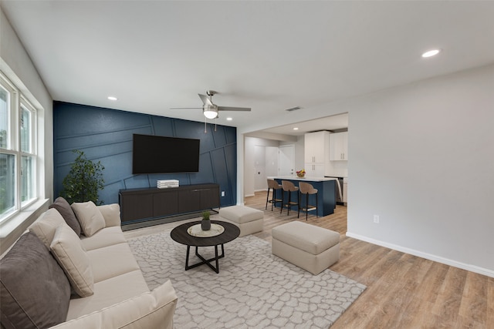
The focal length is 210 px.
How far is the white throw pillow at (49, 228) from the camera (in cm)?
147.1
